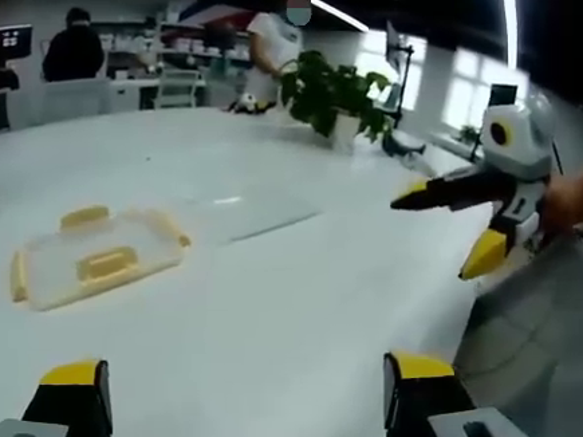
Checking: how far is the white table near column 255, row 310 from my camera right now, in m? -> Approximately 0.248 metres.
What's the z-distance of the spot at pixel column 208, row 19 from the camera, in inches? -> It's about 157.3 inches away.
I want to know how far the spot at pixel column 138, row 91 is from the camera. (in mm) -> About 2412 millimetres.
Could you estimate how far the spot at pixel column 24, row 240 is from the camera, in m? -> Looks like 0.232 metres.
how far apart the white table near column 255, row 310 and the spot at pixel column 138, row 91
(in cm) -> I'd say 298.1 centimetres.
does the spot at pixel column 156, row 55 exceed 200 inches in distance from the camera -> No.
